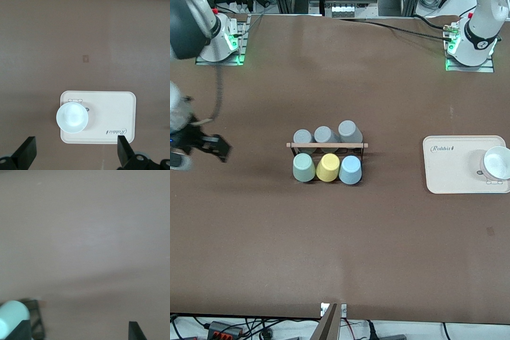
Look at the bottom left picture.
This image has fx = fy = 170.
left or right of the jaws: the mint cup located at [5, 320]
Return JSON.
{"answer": "left"}

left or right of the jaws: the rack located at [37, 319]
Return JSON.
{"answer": "left"}

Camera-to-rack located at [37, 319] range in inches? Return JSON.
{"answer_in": 20.2}

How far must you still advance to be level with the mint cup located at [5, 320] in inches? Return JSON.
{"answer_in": 8.0}

